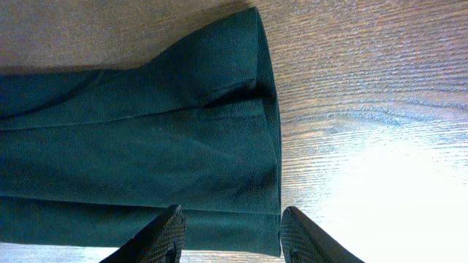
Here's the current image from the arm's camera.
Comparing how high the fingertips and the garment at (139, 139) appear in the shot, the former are lower.
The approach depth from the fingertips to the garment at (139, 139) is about 10.7 centimetres.
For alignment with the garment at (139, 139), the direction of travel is left.
